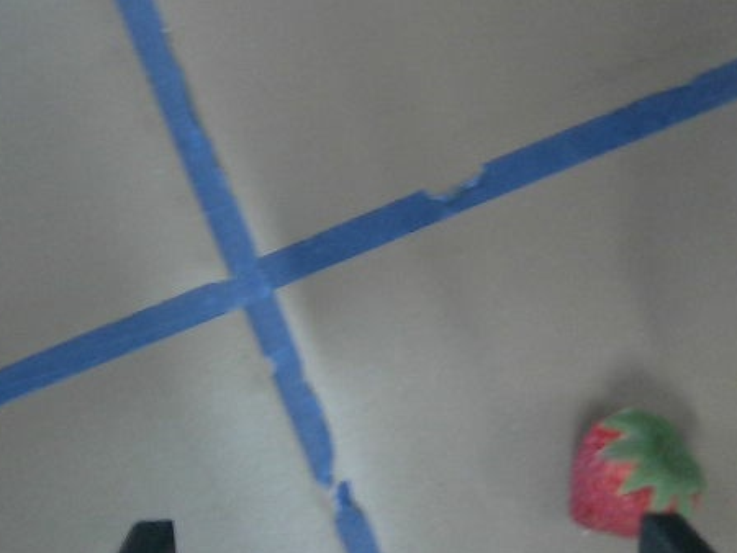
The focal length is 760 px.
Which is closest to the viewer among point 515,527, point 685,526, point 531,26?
point 685,526

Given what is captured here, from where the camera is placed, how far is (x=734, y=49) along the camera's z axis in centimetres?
19.9

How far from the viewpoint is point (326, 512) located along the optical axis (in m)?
0.222

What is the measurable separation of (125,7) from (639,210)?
149 mm

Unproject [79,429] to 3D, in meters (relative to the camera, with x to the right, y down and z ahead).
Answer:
(-0.084, 0.045, 0.220)

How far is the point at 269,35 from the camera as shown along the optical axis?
0.661ft

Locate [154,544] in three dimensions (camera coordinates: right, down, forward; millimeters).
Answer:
(-38, 47, 134)

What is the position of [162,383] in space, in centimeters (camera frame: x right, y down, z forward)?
(-5.9, 3.1, 21.7)

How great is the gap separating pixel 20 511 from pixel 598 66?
0.682 feet

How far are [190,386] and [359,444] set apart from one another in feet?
0.167

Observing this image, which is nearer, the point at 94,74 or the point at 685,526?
the point at 685,526

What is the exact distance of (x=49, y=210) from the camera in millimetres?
210

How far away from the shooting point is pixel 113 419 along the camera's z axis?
0.219m

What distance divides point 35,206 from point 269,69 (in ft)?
0.251

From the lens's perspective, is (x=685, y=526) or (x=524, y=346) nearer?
(x=685, y=526)

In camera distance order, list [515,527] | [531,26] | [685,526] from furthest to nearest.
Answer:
1. [515,527]
2. [531,26]
3. [685,526]

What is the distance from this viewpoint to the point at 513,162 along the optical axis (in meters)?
0.205

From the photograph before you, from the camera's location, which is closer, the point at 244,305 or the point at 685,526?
the point at 685,526

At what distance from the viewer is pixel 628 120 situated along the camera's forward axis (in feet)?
0.666

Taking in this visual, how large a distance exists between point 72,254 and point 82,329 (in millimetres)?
22

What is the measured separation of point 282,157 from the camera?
0.207 m

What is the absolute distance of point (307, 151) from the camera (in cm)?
20.6
